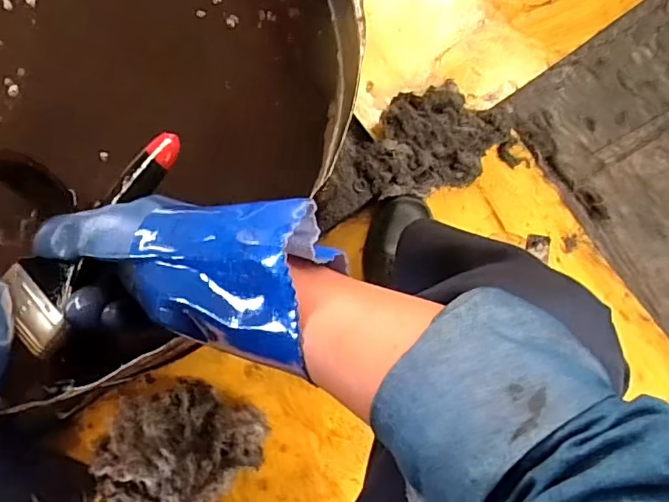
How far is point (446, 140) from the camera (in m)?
0.757
